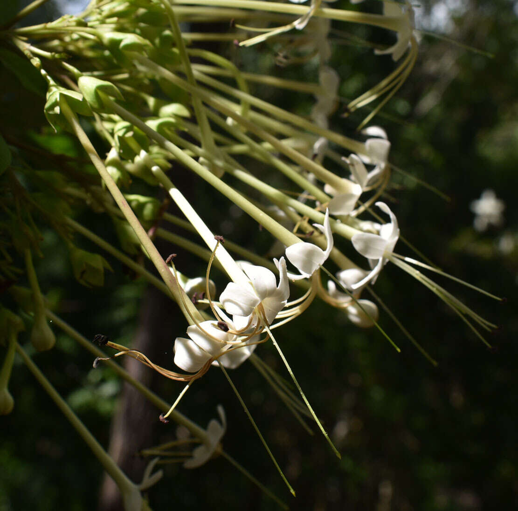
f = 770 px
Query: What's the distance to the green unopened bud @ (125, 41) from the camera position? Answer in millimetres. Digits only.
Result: 290
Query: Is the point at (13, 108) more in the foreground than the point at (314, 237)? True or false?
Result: false
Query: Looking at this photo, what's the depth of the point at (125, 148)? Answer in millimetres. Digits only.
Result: 288
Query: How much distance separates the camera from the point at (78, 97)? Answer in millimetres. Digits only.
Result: 273
